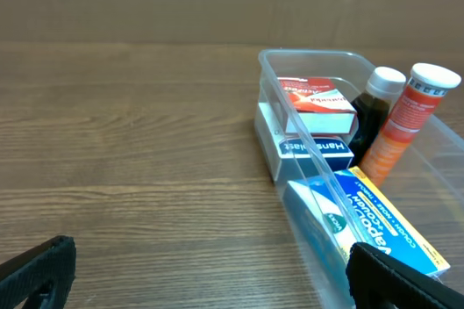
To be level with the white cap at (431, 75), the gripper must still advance 15.5cm.
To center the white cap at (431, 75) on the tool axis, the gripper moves 17.3cm to the right and 2.9cm up.
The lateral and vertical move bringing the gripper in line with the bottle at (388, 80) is 16.6cm to the right and 1.6cm up.
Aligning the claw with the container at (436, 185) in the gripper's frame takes 19.0cm to the right and 5.8cm down.
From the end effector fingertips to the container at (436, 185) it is 23.7cm.
